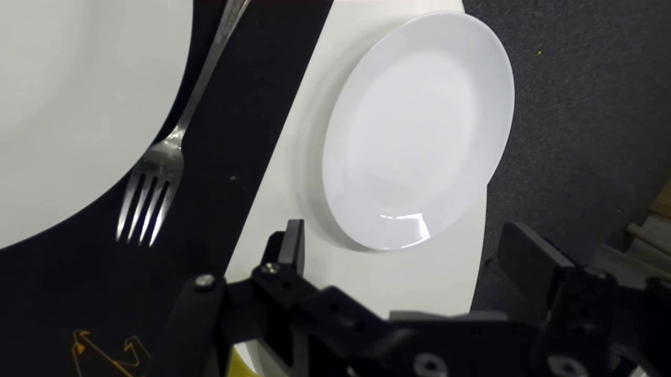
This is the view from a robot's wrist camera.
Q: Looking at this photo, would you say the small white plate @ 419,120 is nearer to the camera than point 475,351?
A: No
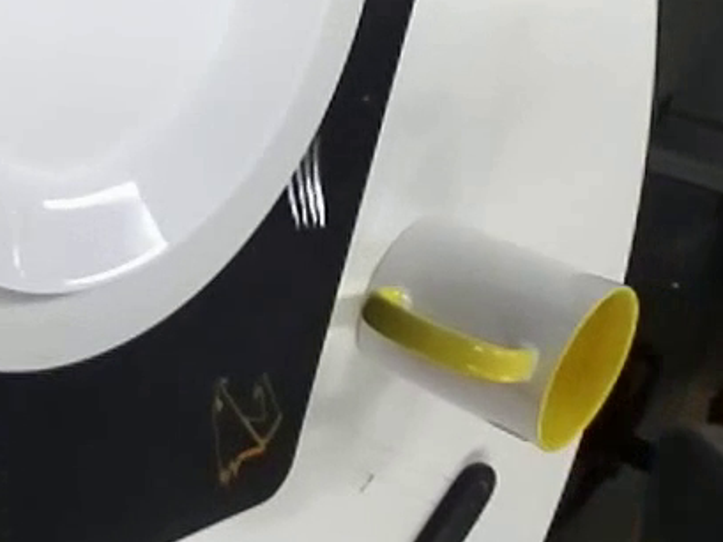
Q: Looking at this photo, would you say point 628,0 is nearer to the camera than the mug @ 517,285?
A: No
